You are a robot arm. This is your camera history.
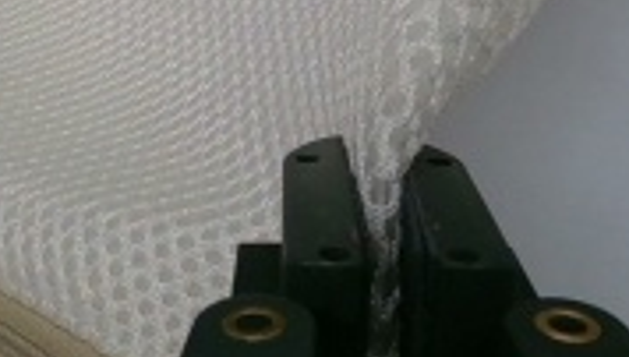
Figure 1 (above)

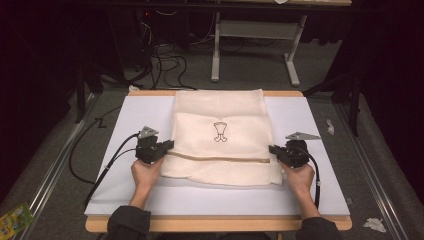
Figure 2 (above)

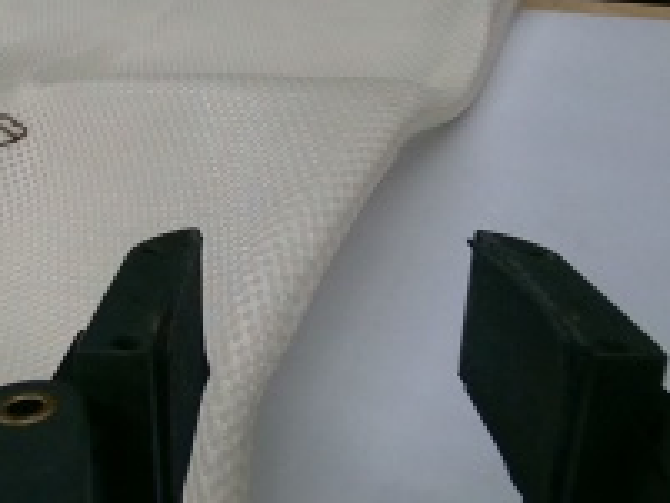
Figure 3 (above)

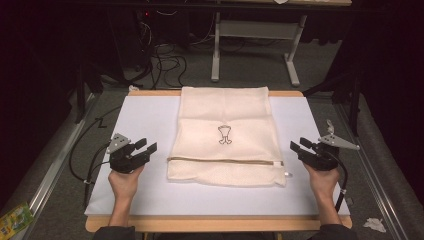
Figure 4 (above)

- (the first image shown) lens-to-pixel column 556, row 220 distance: 6 inches
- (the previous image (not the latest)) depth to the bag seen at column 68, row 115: 12 inches
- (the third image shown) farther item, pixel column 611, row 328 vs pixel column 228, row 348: pixel column 228, row 348
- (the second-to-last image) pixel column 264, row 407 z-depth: 9 inches
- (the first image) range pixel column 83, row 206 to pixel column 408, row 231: 3 inches
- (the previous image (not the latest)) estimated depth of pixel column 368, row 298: 10 inches
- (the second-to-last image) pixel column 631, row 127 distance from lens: 12 inches
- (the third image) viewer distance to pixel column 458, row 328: 9 inches
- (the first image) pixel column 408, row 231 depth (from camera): 4 inches
